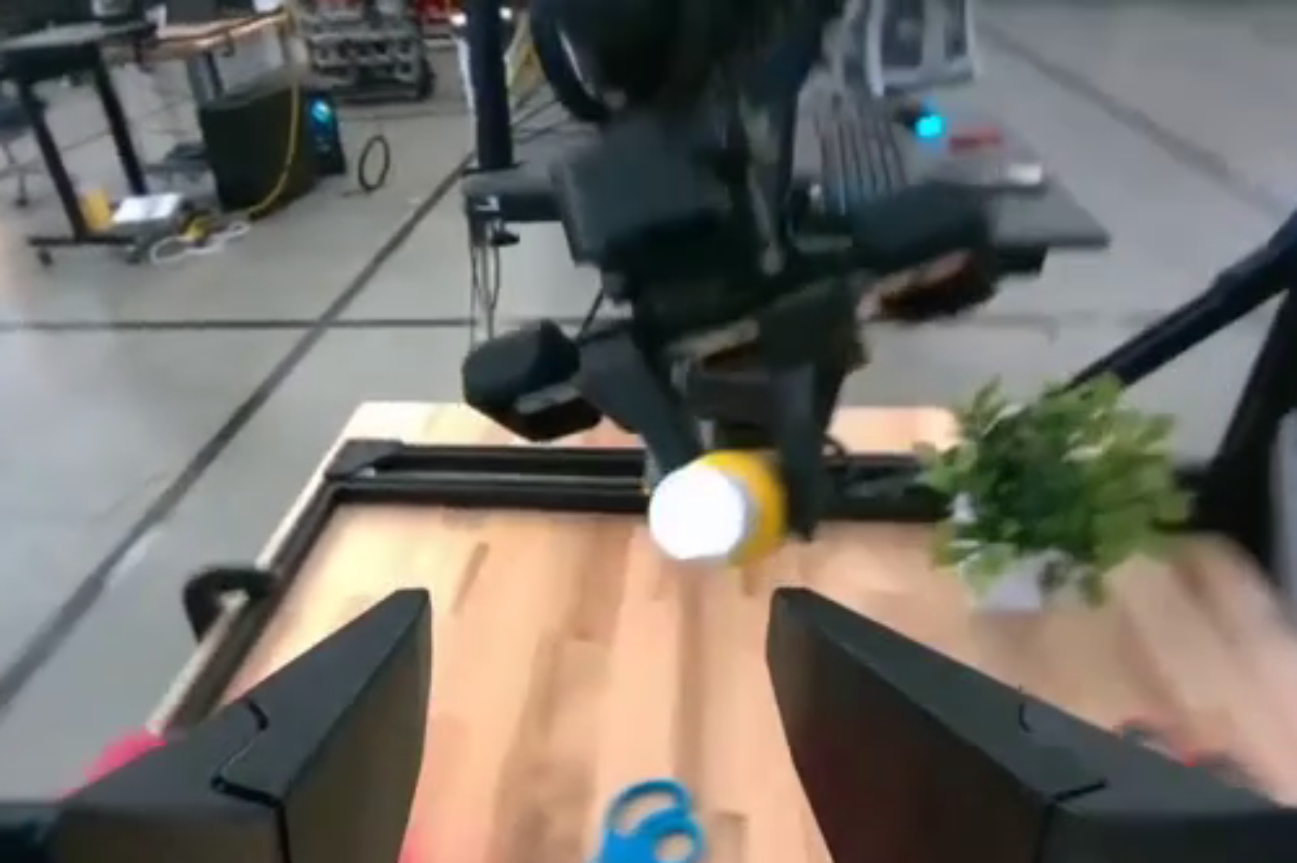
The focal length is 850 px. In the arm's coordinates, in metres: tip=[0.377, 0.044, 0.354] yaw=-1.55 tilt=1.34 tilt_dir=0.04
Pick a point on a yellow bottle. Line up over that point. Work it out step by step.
Yellow bottle: at (718, 500)
Going straight down, the gripper lands: below the picture
Error right in the picture ≈ 0.035 m
Error up in the picture ≈ 0.106 m
Picture right, in the arm's axes = (cos(yaw), sin(yaw)) = (cos(-1.55), sin(-1.55)) = (0.021, -1.000)
Picture up, in the arm's axes = (-sin(yaw), cos(yaw)) = (1.000, 0.021)
Move = error right × picture right + error up × picture up = 0.035 × (0.021, -1.000) + 0.106 × (1.000, 0.021) = (0.107, -0.033) m
Target = tip + move = (0.377, 0.044) + (0.107, -0.033) = (0.484, 0.011) m
Length of the move = √(0.107² + (-0.033)²) = 0.112 m
Already lined up (within 0.02 m)? 0.112 ≥ 0.02, so no
